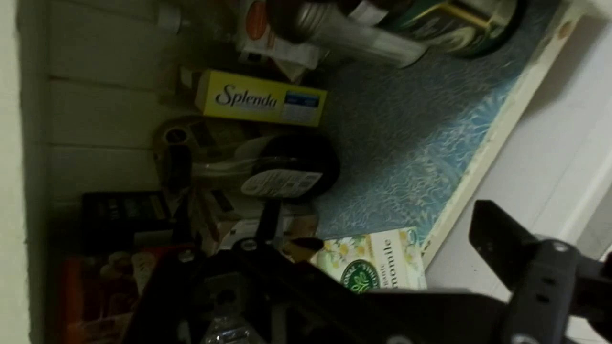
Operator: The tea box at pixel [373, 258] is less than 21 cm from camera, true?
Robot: no
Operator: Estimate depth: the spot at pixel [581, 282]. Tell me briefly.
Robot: That's 11.1 cm.
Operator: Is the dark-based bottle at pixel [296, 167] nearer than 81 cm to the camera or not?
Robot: yes
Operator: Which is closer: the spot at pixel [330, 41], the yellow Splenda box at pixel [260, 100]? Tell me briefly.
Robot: The spot at pixel [330, 41] is closest.
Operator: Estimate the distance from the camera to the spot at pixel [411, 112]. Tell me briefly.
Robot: The spot at pixel [411, 112] sits about 32.8 cm away.
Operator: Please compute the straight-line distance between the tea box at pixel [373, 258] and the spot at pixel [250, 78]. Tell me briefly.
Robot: That's roughly 21.9 cm.
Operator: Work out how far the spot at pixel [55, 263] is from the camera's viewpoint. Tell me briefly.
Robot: Around 41.6 cm.
